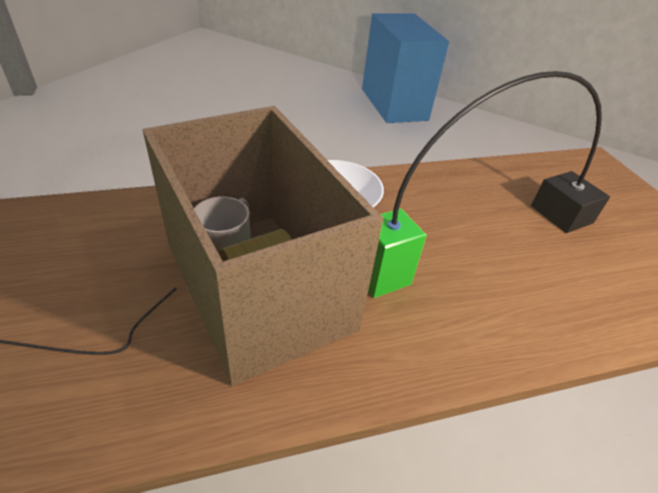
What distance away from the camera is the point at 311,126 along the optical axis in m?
2.69

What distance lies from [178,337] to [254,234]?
0.24 meters

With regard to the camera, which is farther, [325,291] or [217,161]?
[217,161]

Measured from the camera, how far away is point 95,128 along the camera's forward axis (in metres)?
2.48

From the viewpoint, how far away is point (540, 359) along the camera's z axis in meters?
0.66

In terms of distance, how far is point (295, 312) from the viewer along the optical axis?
0.55 m

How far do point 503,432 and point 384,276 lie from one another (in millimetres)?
992

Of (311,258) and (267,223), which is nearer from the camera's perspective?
(311,258)

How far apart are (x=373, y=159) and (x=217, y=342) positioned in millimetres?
2027

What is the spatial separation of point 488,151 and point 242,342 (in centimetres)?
245.2

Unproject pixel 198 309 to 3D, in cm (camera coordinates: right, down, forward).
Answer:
(-19.1, 9.3, 65.8)

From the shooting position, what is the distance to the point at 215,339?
23.35 inches

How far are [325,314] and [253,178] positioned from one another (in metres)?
0.29

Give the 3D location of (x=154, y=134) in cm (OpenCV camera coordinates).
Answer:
(-24.2, -15.6, 62.0)

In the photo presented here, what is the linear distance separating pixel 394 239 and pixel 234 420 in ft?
1.06

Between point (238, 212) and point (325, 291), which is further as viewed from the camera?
point (238, 212)

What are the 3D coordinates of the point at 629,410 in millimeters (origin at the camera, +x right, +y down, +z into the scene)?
(996, 543, 1479)

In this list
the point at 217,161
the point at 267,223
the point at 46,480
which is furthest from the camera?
the point at 267,223

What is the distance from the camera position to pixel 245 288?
0.47m

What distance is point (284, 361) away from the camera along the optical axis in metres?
0.61

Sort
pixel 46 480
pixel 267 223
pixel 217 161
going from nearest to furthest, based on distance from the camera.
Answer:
pixel 46 480
pixel 217 161
pixel 267 223

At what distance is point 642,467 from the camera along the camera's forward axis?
1343 millimetres

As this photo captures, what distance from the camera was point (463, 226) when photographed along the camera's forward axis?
868mm
